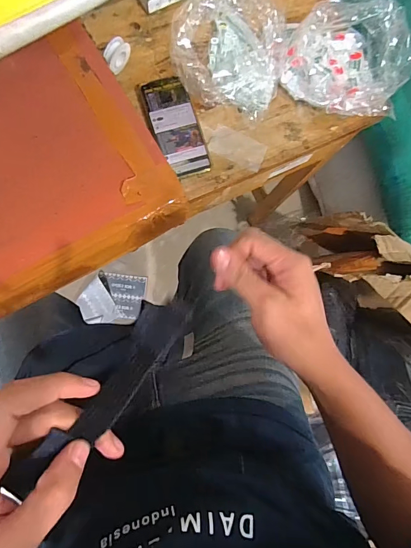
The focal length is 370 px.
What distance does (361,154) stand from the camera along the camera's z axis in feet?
3.483

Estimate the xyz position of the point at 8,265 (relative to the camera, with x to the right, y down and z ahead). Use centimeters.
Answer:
(-22.7, -1.0, 41.2)

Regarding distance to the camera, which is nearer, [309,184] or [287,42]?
[287,42]

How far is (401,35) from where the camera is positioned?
1.977 feet

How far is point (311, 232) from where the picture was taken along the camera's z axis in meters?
1.019

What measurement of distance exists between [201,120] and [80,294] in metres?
0.809

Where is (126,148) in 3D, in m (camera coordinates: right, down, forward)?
(-0.097, -0.152, 0.443)

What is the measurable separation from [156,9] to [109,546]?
73.3 centimetres

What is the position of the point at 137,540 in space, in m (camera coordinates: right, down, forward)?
(-0.055, 0.217, 0.295)

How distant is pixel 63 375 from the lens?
219 mm

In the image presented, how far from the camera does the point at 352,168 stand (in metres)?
1.119

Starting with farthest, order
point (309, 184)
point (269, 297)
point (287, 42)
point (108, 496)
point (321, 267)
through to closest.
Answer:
point (309, 184) > point (321, 267) > point (287, 42) > point (108, 496) > point (269, 297)

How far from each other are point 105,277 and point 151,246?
7.48 inches

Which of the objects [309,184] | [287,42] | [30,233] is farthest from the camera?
[309,184]

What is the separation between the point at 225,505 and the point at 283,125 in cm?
55.7

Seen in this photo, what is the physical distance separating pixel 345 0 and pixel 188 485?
0.679 metres

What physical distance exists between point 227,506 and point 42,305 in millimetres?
462

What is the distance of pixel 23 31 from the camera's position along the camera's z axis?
18.7 centimetres

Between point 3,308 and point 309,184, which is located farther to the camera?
point 309,184

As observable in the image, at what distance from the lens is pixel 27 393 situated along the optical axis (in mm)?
205

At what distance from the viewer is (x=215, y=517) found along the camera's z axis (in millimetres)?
297

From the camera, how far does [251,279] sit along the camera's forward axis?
317mm

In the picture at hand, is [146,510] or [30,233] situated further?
[30,233]
